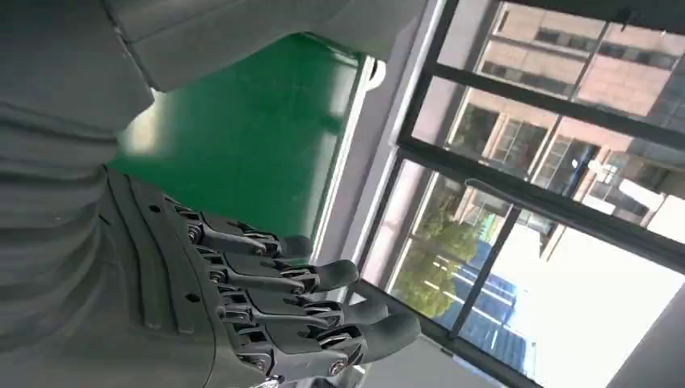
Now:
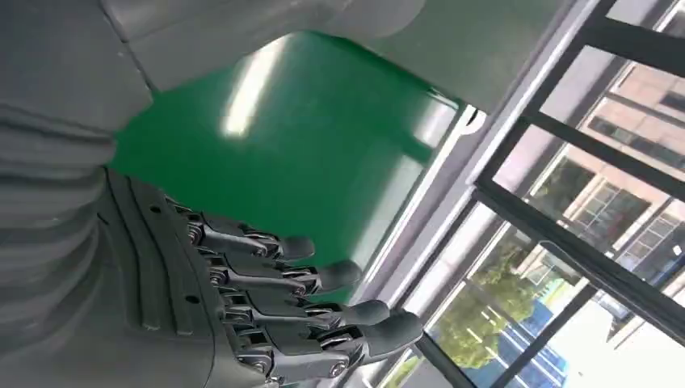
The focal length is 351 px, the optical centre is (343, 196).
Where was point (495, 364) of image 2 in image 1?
[456, 304]
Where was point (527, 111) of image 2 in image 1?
[427, 65]
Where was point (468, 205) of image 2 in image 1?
[396, 165]
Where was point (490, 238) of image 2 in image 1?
[423, 193]
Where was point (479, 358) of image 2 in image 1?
[441, 305]
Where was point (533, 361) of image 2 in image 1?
[485, 291]
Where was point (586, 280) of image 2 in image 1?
[511, 208]
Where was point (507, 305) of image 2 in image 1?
[454, 249]
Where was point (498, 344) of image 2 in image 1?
[455, 287]
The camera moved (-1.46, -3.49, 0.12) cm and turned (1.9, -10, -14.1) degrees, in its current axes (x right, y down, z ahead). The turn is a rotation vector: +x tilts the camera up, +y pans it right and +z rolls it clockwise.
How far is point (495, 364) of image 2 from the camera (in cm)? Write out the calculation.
Match in image 1: (456, 304)
Lens distortion: small
Without the rotation = (456, 304) rotated by (-1.9, 10, 14.1) degrees = (495, 359)
Parallax in y = 359 - 364 = -5 px, too small to triangulate
Depth ≈ 231.9 cm
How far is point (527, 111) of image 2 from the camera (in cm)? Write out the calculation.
Match in image 1: (427, 65)
Lens distortion: small
Without the rotation = (427, 65) rotated by (-1.9, 10, 14.1) degrees = (524, 103)
Parallax in y = 103 - 111 = -8 px, too small to triangulate
Depth ≈ 218.0 cm
